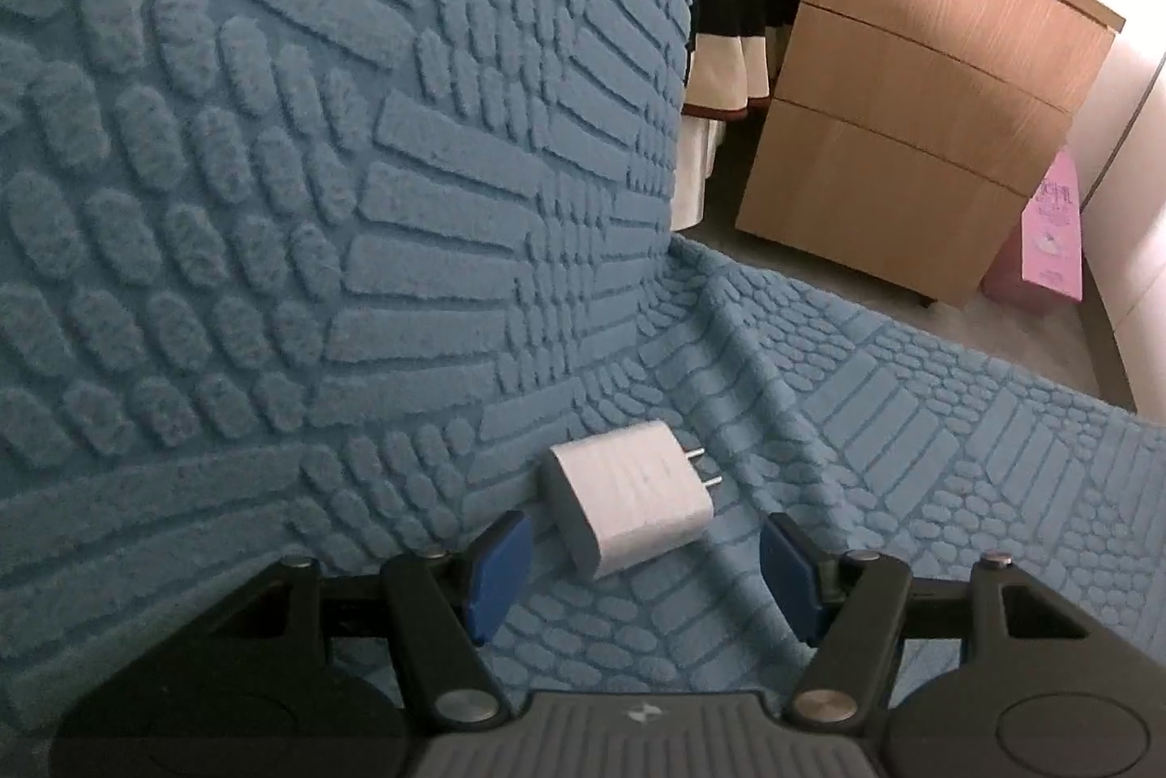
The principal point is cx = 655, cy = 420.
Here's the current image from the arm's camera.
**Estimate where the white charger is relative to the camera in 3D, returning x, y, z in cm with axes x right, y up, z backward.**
(-0.6, -3.6, -18.4)

